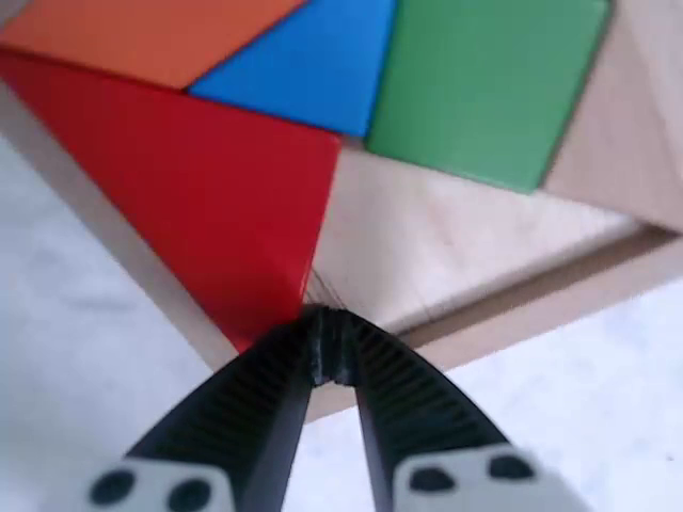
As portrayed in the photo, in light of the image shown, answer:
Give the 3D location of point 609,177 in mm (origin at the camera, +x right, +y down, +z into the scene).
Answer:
(53, -16, 100)

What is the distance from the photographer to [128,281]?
120 millimetres

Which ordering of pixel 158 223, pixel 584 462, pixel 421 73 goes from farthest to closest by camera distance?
pixel 584 462, pixel 158 223, pixel 421 73

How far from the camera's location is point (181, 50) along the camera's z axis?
96 mm

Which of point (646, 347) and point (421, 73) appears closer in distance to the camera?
point (421, 73)

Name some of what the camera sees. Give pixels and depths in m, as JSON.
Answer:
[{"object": "green square", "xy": [486, 86], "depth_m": 0.094}, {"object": "red triangle", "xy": [215, 181], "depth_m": 0.108}]

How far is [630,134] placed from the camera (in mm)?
96

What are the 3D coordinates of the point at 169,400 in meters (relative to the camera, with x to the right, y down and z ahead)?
(-0.052, 0.041, 0.137)

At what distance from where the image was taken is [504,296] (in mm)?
117

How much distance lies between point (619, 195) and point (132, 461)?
0.105 metres

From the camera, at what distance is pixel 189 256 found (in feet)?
0.386

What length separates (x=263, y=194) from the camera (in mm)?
109

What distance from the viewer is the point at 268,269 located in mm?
118

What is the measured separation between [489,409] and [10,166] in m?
0.131

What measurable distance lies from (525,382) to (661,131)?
0.066 metres

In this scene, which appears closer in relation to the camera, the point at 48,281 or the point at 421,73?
the point at 421,73

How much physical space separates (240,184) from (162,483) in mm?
62

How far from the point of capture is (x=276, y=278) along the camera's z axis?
0.389ft
